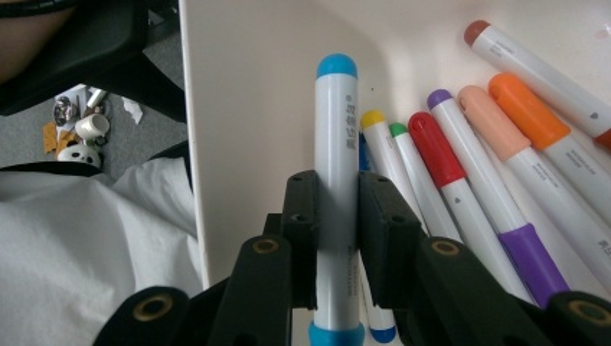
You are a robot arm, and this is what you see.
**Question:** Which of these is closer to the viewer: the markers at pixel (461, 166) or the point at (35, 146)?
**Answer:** the markers at pixel (461, 166)

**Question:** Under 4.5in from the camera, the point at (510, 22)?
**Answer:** nope

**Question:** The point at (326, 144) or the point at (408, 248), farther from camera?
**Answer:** the point at (326, 144)

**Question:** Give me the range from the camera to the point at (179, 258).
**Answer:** 13.2in

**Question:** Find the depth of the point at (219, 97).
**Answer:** 4.0in

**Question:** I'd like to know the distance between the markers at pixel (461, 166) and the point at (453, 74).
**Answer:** 2.3in

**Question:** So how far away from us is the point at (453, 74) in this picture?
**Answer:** 7.5in

